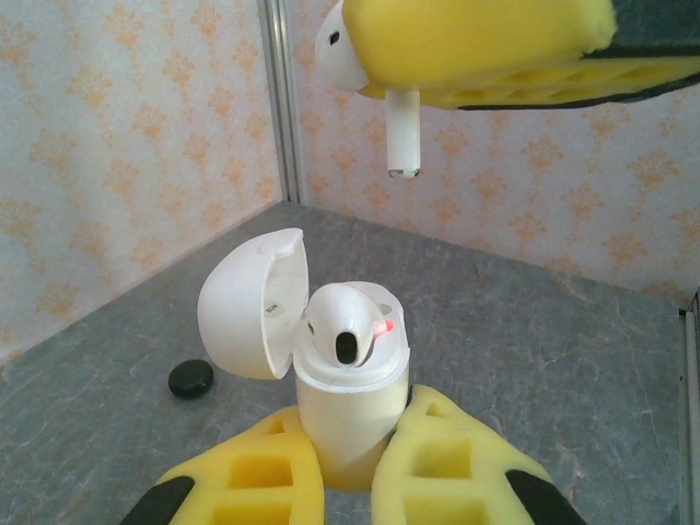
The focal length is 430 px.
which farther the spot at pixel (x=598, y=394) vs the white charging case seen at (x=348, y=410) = the spot at pixel (x=598, y=394)
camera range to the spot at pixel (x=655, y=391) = 0.462 m
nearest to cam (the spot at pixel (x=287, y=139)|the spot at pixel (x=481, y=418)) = the spot at pixel (x=481, y=418)
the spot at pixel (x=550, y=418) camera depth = 0.439 m
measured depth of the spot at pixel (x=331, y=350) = 0.068 m
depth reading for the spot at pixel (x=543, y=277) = 0.646 m
